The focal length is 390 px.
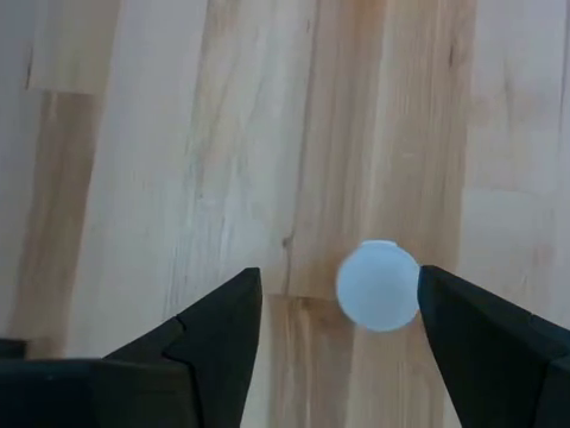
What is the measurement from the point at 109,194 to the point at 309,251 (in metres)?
0.098

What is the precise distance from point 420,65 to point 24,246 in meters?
0.208

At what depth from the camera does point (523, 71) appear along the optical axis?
0.589 feet

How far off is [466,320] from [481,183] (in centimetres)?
11.7

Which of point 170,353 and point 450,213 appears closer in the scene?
point 170,353

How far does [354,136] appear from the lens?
18.2 centimetres

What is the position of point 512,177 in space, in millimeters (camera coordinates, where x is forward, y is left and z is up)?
(175, -107, 17)

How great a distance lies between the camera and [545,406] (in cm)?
5.6

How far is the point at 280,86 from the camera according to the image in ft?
0.612

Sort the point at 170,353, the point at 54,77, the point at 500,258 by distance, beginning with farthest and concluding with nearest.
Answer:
the point at 54,77 → the point at 500,258 → the point at 170,353

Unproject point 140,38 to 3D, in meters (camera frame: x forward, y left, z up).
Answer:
(0.194, 0.071, 0.087)

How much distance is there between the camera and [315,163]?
0.595ft

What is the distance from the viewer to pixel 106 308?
0.592 feet

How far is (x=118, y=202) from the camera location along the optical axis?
18.5 centimetres

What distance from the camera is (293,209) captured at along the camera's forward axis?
0.180m

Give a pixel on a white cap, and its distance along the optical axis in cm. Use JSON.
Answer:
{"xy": [378, 285], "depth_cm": 11.3}

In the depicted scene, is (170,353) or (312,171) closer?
(170,353)

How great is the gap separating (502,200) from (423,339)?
7.4 cm
